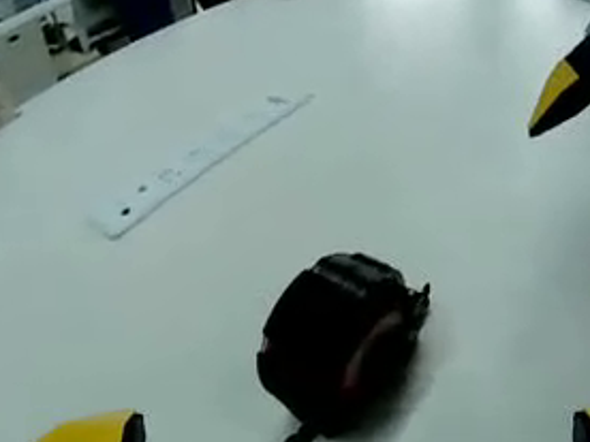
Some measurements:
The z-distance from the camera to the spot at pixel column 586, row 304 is 0.247 m.
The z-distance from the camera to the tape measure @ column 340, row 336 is 0.187 m.
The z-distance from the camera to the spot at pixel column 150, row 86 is 0.681 m.
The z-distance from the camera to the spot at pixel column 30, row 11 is 2.753 m.
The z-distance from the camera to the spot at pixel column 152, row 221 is 0.405 m.
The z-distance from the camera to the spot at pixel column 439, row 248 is 0.315 m.
